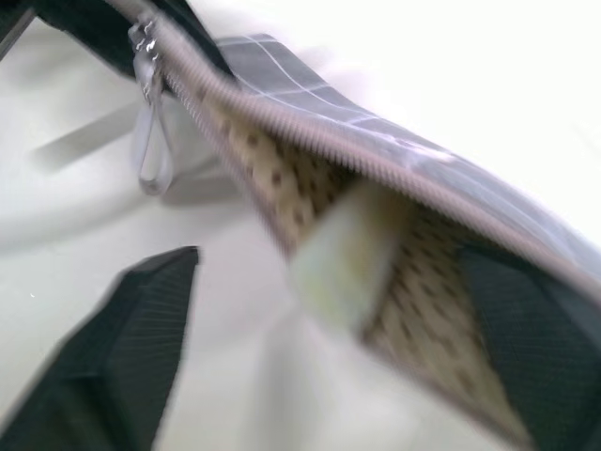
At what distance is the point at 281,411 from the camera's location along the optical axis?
132mm

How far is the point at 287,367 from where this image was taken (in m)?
0.138

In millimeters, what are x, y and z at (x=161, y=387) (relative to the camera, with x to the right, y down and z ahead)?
(-26, 32, 72)

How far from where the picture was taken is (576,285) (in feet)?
0.219

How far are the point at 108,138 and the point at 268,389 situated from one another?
126 mm

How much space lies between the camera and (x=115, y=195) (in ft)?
0.508

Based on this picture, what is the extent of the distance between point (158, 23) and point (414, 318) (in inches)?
4.71

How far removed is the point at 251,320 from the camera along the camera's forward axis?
0.455 feet

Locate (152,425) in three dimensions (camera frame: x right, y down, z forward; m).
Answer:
(-0.026, 0.037, 0.067)

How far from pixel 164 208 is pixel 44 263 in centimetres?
4.9

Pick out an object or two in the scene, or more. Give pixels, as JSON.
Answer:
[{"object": "pale-yellow highlighter", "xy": [343, 254]}]

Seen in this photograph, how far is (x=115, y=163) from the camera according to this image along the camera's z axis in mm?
160

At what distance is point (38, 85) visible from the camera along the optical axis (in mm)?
166

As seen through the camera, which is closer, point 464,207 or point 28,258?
point 464,207

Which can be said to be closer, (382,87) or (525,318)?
(525,318)

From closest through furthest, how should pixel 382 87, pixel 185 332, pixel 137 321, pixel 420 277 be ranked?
pixel 137 321, pixel 185 332, pixel 420 277, pixel 382 87

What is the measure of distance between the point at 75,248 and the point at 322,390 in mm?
110

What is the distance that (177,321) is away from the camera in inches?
3.24
